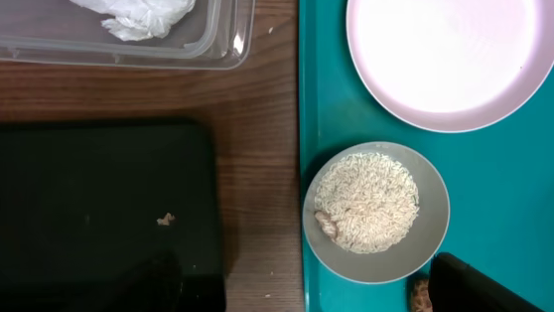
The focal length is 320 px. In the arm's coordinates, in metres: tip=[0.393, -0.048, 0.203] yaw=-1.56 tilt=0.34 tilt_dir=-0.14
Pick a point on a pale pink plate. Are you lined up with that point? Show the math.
Pale pink plate: at (457, 31)
Going straight down, the gripper lands at: (294, 160)
Offset right in the image ≈ 0.144 m
Offset up in the image ≈ 0.117 m
Image right, in the arm's axes = (cos(yaw), sin(yaw)) = (cos(-1.56), sin(-1.56)) = (0.011, -1.000)
Image up, in the arm's axes = (-sin(yaw), cos(yaw)) = (1.000, 0.011)
Move = offset right · image right + offset up · image up = 0.144 · (0.011, -1.000) + 0.117 · (1.000, 0.011) = (0.119, -0.143) m
New position = tip + move = (0.393, -0.048) + (0.119, -0.143) = (0.512, -0.191) m
Distance to move = √(0.119² + (-0.143)²) = 0.186 m
Lined up (within 0.02 m)? 0.186 ≥ 0.02, so no
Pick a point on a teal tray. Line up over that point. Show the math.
Teal tray: at (509, 165)
Going straight down, the gripper lands at: (294, 160)
Offset right in the image ≈ 0.207 m
Offset up in the image ≈ -0.004 m
Image right, in the arm's axes = (cos(yaw), sin(yaw)) = (cos(-1.56), sin(-1.56)) = (0.011, -1.000)
Image up, in the arm's axes = (-sin(yaw), cos(yaw)) = (1.000, 0.011)
Move = offset right · image right + offset up · image up = 0.207 · (0.011, -1.000) + (-0.004) · (1.000, 0.011) = (-0.002, -0.207) m
New position = tip + move = (0.393, -0.048) + (-0.002, -0.207) = (0.391, -0.255) m
Distance to move = √((-0.002)² + (-0.207)²) = 0.207 m
Lined up before the move (within 0.02 m)? 0.207 ≥ 0.02, so no
